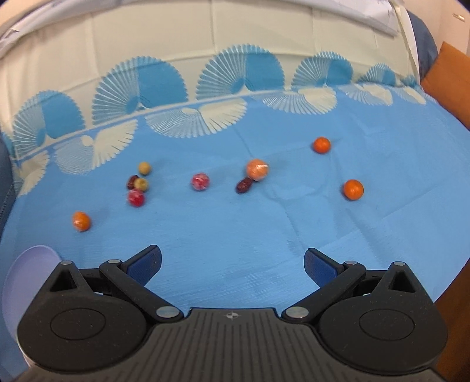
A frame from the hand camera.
the plastic-wrapped red fruit located at (199, 182) grip opening (centimeters):
3.2
distance from camera to the plastic-wrapped red fruit located at (199, 182) (centimeters):
37.5
depth of the dark red date located at (243, 186) (centimeters):
37.5
